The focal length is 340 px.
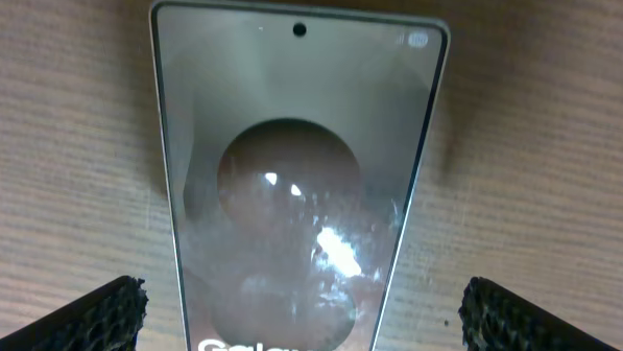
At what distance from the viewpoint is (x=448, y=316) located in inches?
5.64

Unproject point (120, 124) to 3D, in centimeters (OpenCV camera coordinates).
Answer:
(-6.0, -1.6, 10.5)

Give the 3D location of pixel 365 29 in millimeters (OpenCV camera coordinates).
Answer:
(14, -36, 85)

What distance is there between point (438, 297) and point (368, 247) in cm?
4.8

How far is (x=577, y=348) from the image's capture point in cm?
6.1

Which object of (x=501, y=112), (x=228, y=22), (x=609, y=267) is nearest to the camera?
(x=228, y=22)

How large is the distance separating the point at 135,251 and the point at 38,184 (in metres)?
0.039

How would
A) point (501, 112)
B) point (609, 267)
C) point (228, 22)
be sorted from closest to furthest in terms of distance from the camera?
1. point (228, 22)
2. point (501, 112)
3. point (609, 267)

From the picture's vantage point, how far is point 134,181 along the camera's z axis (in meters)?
0.114

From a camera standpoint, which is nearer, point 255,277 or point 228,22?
point 228,22

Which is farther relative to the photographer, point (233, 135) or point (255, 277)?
point (255, 277)

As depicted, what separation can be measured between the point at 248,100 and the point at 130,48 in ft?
0.125

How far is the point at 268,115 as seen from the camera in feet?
0.310

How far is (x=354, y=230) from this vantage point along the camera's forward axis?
0.111 m

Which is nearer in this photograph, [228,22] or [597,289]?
[228,22]

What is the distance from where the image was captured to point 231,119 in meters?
0.095

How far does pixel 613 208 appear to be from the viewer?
12.2 cm

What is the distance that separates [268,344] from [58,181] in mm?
98

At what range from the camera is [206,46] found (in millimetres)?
87

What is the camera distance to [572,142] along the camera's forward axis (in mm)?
111

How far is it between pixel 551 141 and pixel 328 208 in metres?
0.076

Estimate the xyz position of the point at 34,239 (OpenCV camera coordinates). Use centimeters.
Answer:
(-10.3, 2.4, 12.3)
